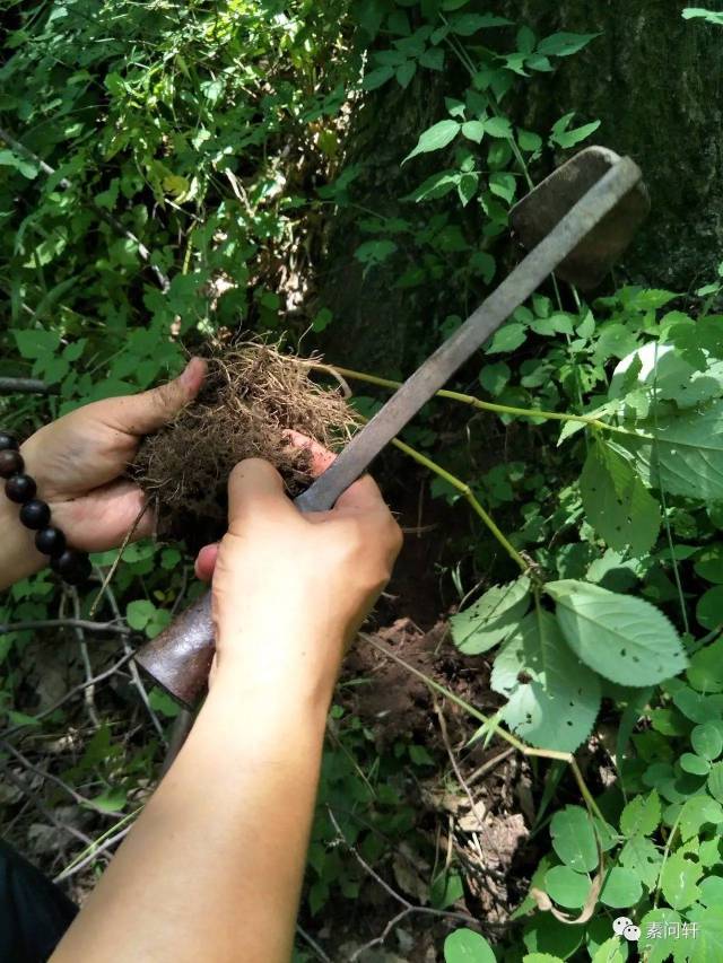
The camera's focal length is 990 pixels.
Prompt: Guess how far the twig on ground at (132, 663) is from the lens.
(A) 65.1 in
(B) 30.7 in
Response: B

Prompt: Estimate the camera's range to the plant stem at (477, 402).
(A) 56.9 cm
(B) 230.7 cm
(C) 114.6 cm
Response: A

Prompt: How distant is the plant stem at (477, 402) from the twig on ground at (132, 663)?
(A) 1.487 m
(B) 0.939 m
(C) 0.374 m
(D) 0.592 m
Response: C

